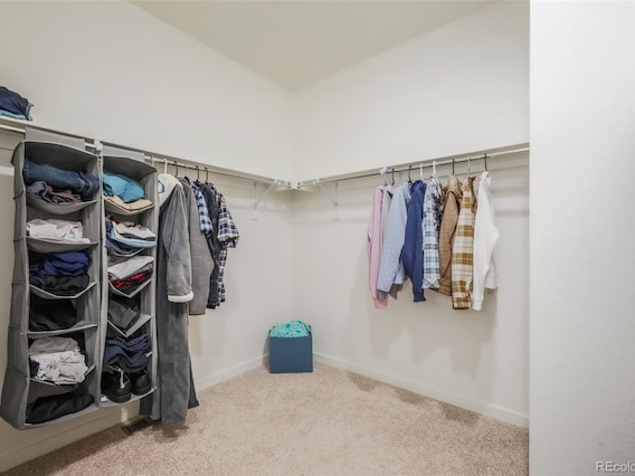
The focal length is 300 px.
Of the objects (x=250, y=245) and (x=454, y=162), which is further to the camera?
(x=250, y=245)

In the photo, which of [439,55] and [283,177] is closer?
[439,55]

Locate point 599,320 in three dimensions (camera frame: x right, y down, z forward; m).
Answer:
(1.04, 0.30, 1.13)

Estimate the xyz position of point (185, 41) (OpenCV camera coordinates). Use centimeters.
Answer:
(-97, -143, 216)

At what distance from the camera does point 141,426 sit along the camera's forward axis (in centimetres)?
176

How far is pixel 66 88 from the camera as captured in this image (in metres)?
1.62

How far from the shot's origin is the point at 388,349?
2.38 metres

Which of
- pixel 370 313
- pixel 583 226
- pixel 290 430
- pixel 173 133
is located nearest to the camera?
pixel 583 226

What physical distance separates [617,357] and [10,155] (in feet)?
9.02

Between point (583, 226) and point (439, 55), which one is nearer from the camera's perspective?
point (583, 226)

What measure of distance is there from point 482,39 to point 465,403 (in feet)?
7.91

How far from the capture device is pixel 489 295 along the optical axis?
1.95 meters

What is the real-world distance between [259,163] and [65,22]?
4.85 ft

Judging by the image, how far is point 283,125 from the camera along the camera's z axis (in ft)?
9.59

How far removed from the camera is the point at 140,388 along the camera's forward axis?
1.52 m

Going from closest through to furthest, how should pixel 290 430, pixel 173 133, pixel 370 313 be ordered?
pixel 290 430
pixel 173 133
pixel 370 313

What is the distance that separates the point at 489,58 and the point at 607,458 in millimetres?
2143

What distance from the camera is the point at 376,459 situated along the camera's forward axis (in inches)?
60.2

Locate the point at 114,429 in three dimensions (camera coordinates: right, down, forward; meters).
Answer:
(-1.20, 1.14, 1.75)

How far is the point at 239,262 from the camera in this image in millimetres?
2534

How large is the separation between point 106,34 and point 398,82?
1985 mm

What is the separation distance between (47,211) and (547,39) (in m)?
2.30

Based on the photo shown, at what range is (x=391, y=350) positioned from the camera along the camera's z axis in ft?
7.75
